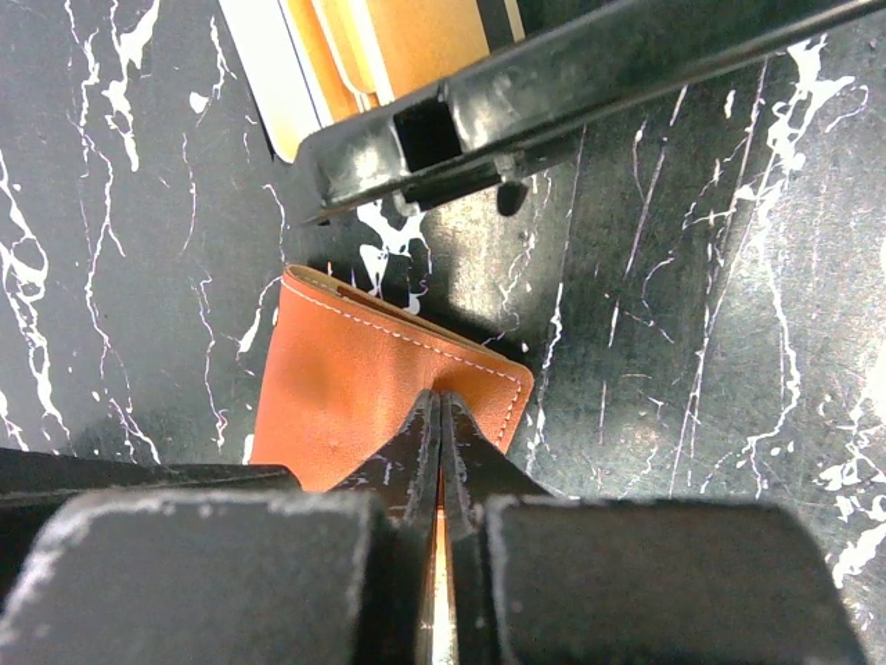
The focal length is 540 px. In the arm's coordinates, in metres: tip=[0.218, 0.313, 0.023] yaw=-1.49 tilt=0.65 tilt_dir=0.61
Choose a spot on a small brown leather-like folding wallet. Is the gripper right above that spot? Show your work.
Small brown leather-like folding wallet: pixel (352, 359)
Spot straight below the gripper: (460, 388)
Offset right in the image ~ -0.027 m
Offset up in the image ~ 0.011 m
Image right, in the arm's axes = (cos(yaw), sin(yaw)) = (cos(-1.49), sin(-1.49)) = (0.081, -0.997)
Image up, in the arm's axes = (-sin(yaw), cos(yaw)) = (0.997, 0.081)
Move = offset right * image right + offset up * image up = -0.027 * (0.081, -0.997) + 0.011 * (0.997, 0.081) = (0.009, 0.028) m
New position = tip + move = (0.218, 0.313) + (0.009, 0.028) = (0.227, 0.341) m
Distance to move = sqrt(0.009**2 + 0.028**2) = 0.029 m
Lined up (within 0.02 m)? 0.029 >= 0.02, so no
